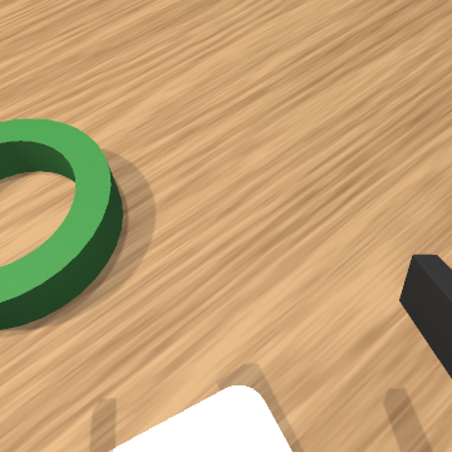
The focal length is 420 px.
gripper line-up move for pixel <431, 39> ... right by 15.3 cm, up by 3.7 cm
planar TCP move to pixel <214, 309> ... right by 0.8 cm, down by 5.9 cm
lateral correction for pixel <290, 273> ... right
